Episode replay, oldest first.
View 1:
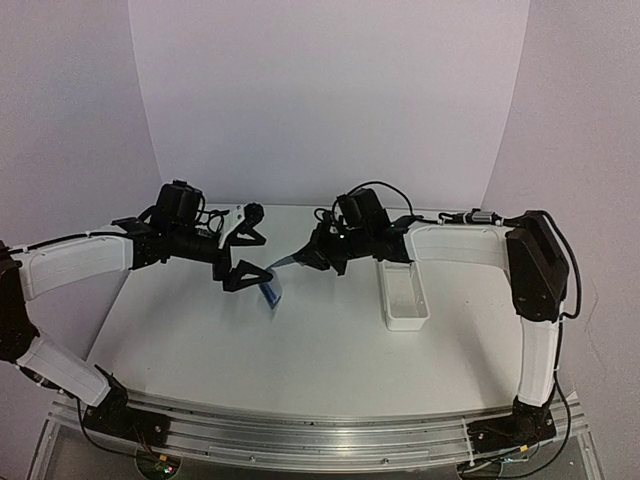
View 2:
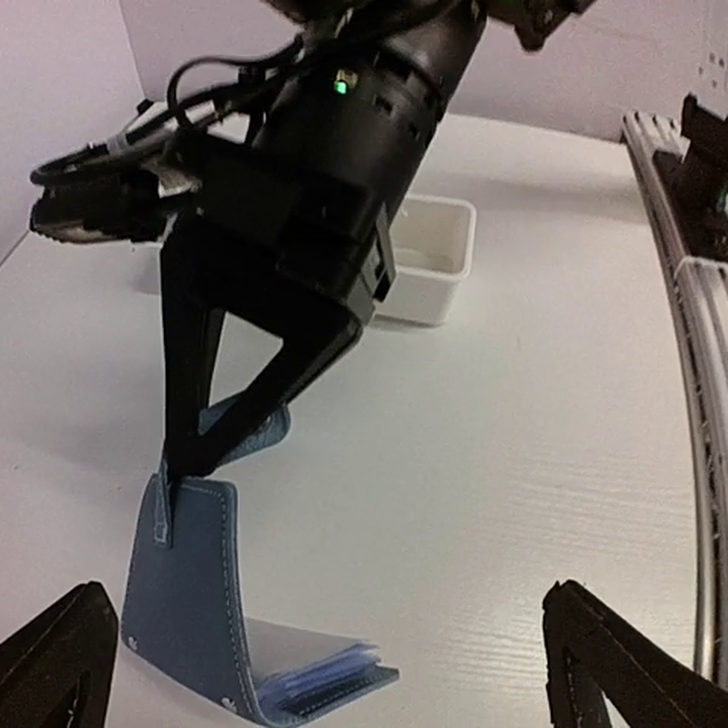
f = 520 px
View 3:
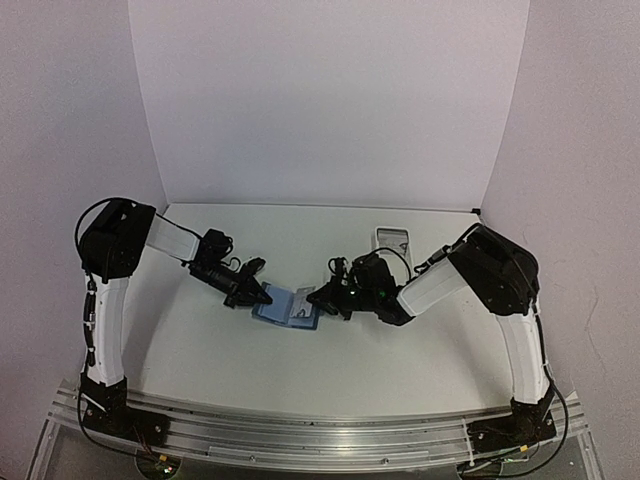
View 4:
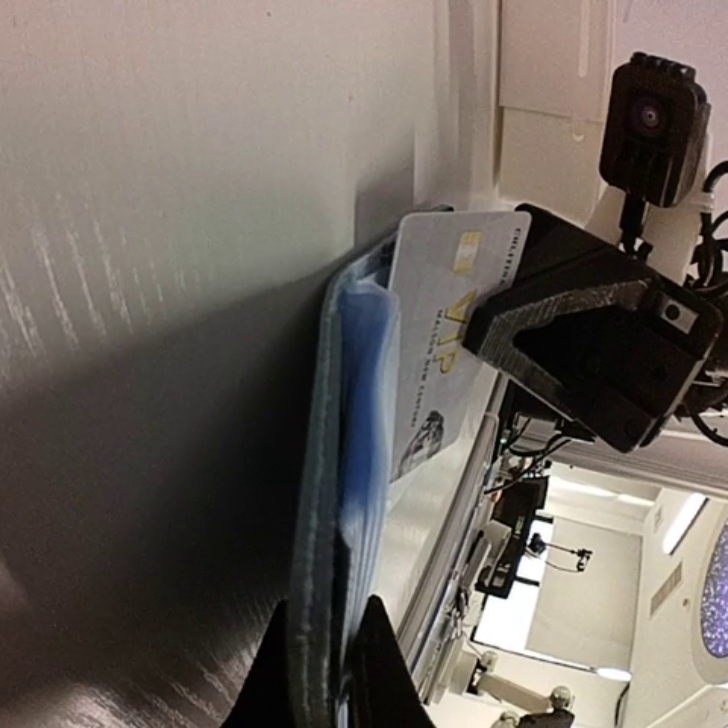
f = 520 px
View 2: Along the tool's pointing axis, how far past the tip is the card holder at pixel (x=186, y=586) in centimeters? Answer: 5.4cm
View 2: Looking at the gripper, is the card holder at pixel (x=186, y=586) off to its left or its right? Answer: left
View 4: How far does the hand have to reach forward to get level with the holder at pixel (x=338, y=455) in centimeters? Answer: 0.5cm
